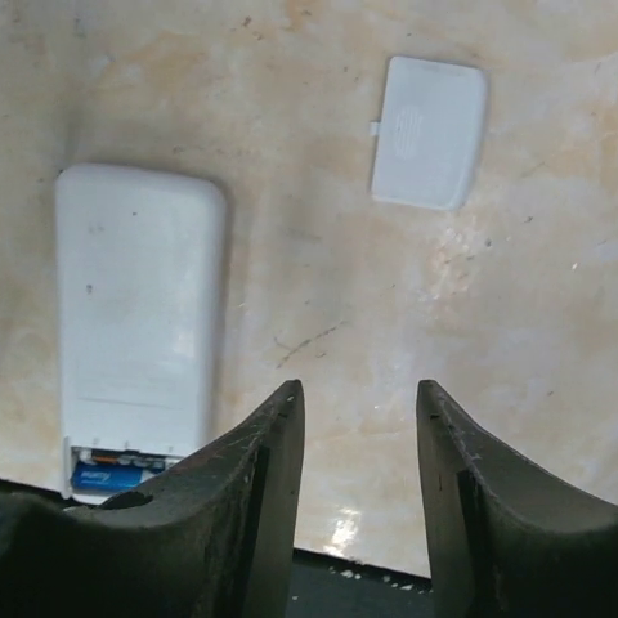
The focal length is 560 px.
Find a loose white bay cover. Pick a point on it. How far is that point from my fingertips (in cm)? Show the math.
Where the fingertips would meet: pixel (360, 389), depth: about 14.9 cm
Loose white bay cover: pixel (428, 131), depth: about 19.5 cm
Ahead = object depth - fingertip depth = 19.5 - 14.9 = 4.6 cm
Right of the fingertips: about 2.3 cm
Down from the fingertips: about -8.4 cm
Straight-line distance = sqrt(ahead^2 + right^2 + down^2) = sqrt(4.6^2 + 2.3^2 + (-8.4)^2) = 9.8 cm
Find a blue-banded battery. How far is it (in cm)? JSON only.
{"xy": [110, 475], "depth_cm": 21.7}
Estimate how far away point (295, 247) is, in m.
0.208
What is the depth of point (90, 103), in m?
0.186
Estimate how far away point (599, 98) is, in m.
0.200
